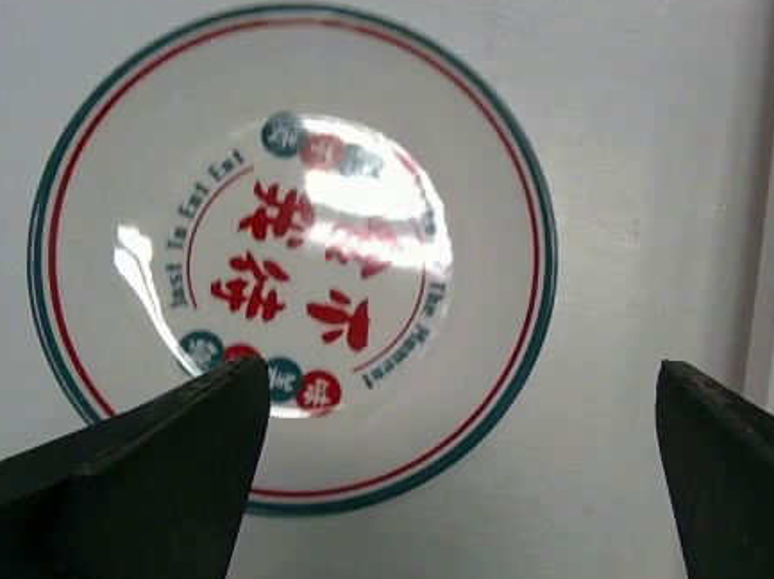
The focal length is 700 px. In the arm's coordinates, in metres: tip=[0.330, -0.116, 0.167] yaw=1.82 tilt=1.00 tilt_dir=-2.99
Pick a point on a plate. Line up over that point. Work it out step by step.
Plate: pixel (292, 186)
Going straight down, the gripper lands at: (419, 373)
Gap right in the picture ~ -0.053 m
Gap up in the picture ~ 0.075 m
Picture right, in the arm's axes = (cos(yaw), sin(yaw)) = (cos(1.82), sin(1.82)) = (-0.247, 0.969)
Picture up, in the arm's axes = (-sin(yaw), cos(yaw)) = (-0.969, -0.247)
Move = gap right * picture right + gap up * picture up = -0.053 * (-0.247, 0.969) + 0.075 * (-0.969, -0.247) = (-0.060, -0.070) m
Goal = tip + move = (0.330, -0.116) + (-0.060, -0.070) = (0.270, -0.186) m
Length of the move = sqrt((-0.060)**2 + (-0.070)**2) = 0.092 m
Already lined up (within 0.02 m)? 0.092 >= 0.02, so no
